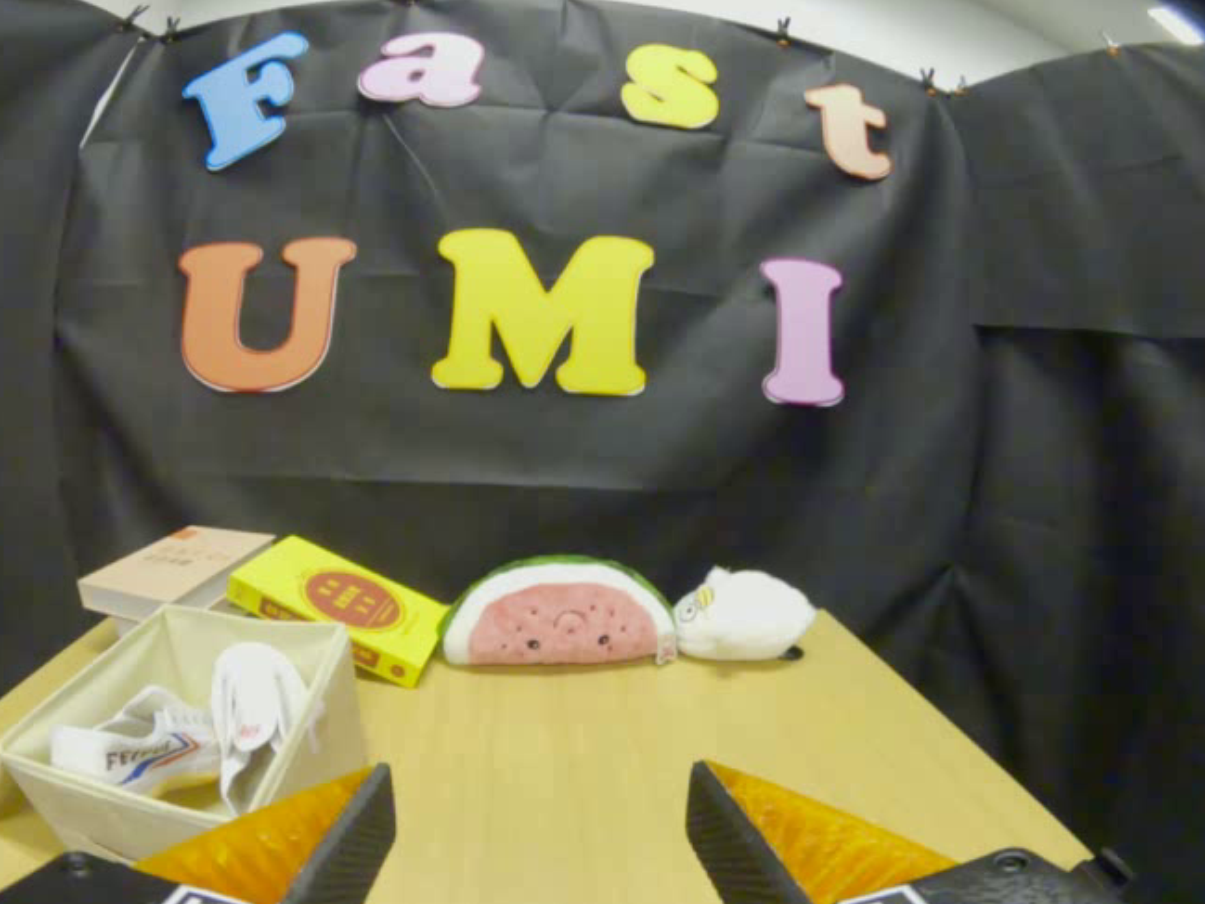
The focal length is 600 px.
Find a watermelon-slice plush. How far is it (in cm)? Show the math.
Pixel: (557, 615)
Opposite edges: (453, 615), (668, 611)
Apparent span = sqrt((668 - 453)^2 + (615 - 611)^2) = 215 px
Physical span: about 27.2 cm
Depth = focal length * physical span / apparent span = 600 * 27.2 / 215 = 75.9 cm
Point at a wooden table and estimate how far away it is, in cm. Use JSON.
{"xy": [557, 873], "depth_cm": 38.2}
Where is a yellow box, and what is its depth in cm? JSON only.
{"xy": [338, 602], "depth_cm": 70.2}
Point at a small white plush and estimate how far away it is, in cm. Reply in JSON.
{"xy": [743, 615], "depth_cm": 74.2}
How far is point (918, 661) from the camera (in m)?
1.090
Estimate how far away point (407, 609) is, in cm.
75.7
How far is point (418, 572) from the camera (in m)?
1.026
